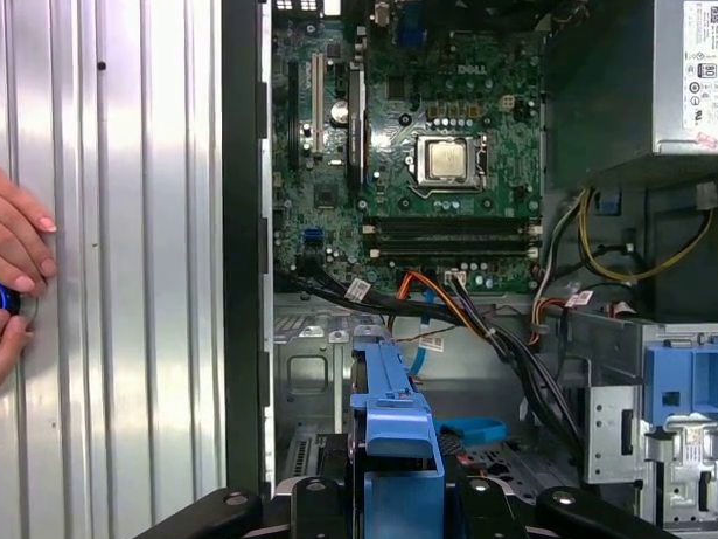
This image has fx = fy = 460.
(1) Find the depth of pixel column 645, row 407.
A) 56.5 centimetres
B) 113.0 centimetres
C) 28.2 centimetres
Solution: C
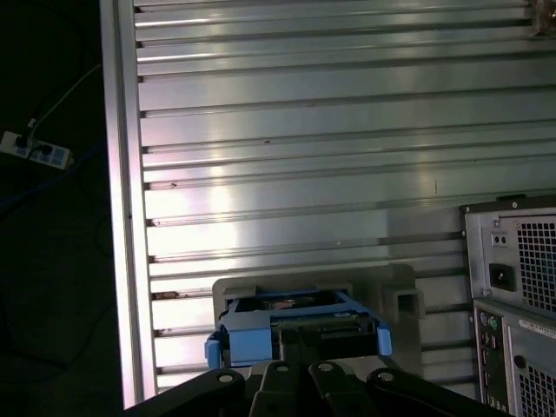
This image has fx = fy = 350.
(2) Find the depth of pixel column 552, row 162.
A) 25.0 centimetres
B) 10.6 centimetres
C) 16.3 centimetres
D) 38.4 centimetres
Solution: D
